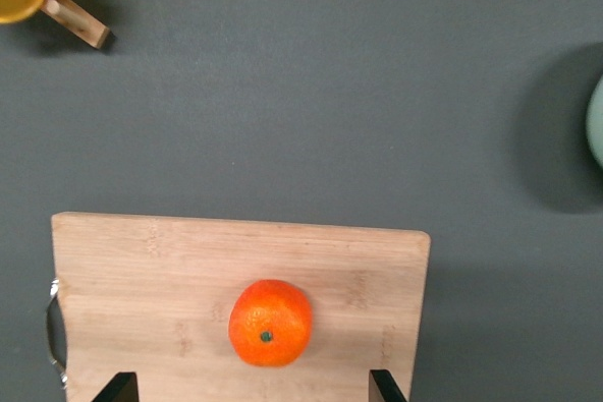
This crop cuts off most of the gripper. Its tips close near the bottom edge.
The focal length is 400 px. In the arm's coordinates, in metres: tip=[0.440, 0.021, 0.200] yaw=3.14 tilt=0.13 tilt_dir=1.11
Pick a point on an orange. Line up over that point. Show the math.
Orange: pixel (271, 317)
Spot straight below the gripper: (280, 274)
Error right in the picture ≈ -0.004 m
Error up in the picture ≈ -0.019 m
Picture right, in the arm's axes = (cos(yaw), sin(yaw)) = (cos(3.14), sin(3.14)) = (-1.000, 0.002)
Picture up, in the arm's axes = (-sin(yaw), cos(yaw)) = (-0.002, -1.000)
Move = error right × picture right + error up × picture up = -0.004 × (-1.000, 0.002) + (-0.019) × (-0.002, -1.000) = (0.004, 0.019) m
Goal = tip + move = (0.440, 0.021) + (0.004, 0.019) = (0.444, 0.040) m
Length of the move = √(0.004² + 0.019²) = 0.019 m
Already lined up (within 0.02 m)? 0.019 < 0.02, so yes
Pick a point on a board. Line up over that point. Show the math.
Board: pixel (151, 286)
Spot straight below the gripper: (280, 274)
Error right in the picture ≈ -0.118 m
Error up in the picture ≈ -0.010 m
Picture right, in the arm's axes = (cos(yaw), sin(yaw)) = (cos(3.14), sin(3.14)) = (-1.000, 0.002)
Picture up, in the arm's axes = (-sin(yaw), cos(yaw)) = (-0.002, -1.000)
Move = error right × picture right + error up × picture up = -0.118 × (-1.000, 0.002) + (-0.010) × (-0.002, -1.000) = (0.118, 0.010) m
Goal = tip + move = (0.440, 0.021) + (0.118, 0.010) = (0.558, 0.031) m
Length of the move = √(0.118² + 0.010²) = 0.118 m
Already lined up (within 0.02 m)? 0.118 ≥ 0.02, so no
